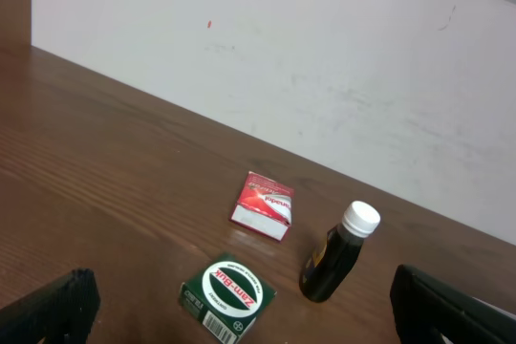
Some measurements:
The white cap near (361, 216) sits 21.3 cm from the gripper's fingertips.
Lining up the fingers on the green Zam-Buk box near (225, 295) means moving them 1.0 cm left and 13.3 cm down.
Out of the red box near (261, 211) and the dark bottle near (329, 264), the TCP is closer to the dark bottle.
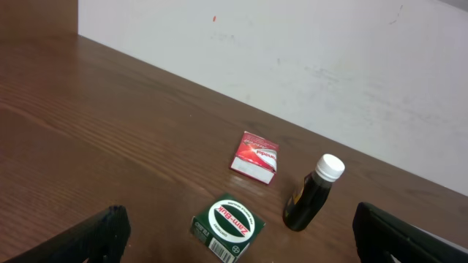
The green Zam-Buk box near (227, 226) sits 17.6 cm from the gripper's fingertips.
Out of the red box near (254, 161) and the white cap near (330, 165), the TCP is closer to the white cap.
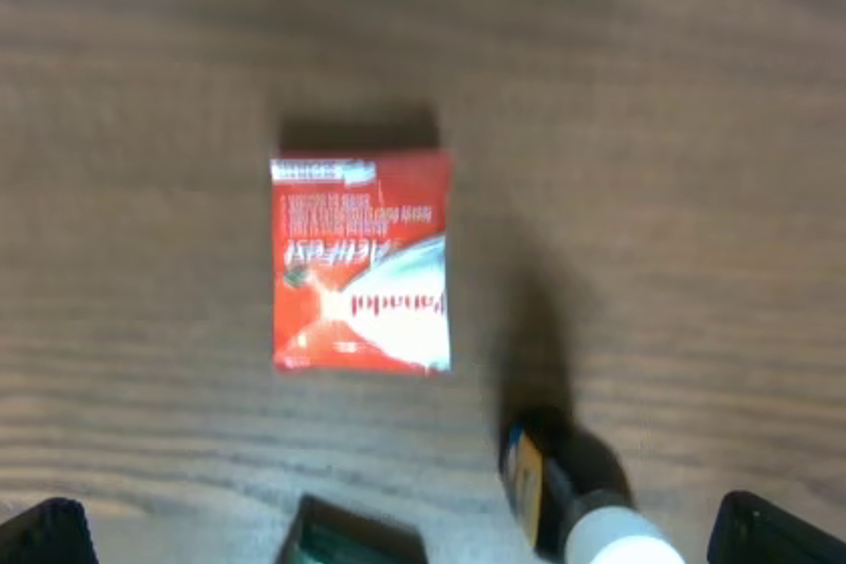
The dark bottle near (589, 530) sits 12.3 cm from the gripper's fingertips.
